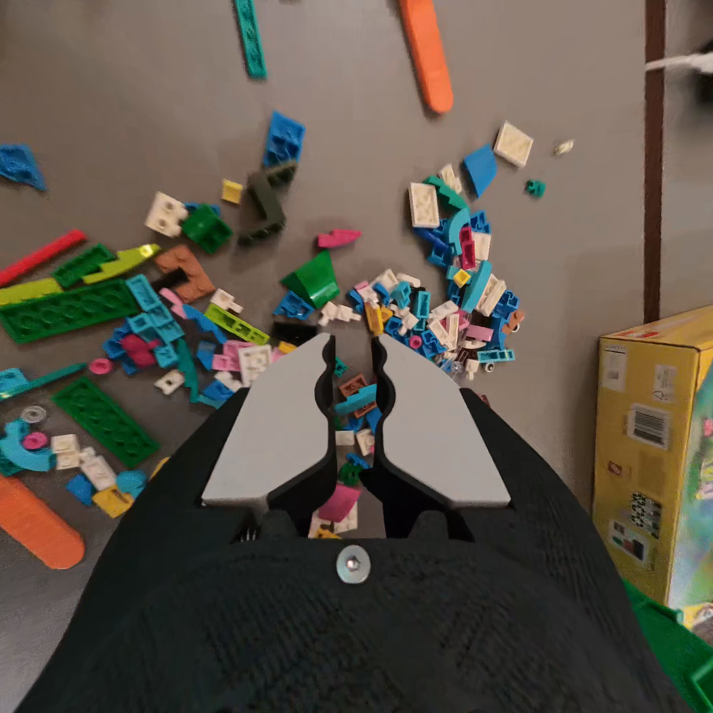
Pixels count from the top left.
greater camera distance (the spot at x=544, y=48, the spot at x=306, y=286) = spot at x=544, y=48
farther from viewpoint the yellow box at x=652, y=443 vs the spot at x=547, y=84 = yellow box at x=652, y=443
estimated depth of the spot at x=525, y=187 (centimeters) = 20.0
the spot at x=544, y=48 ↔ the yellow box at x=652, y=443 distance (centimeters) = 28.1
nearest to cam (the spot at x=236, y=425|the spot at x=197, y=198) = spot at x=236, y=425
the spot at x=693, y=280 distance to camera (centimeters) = 27.2
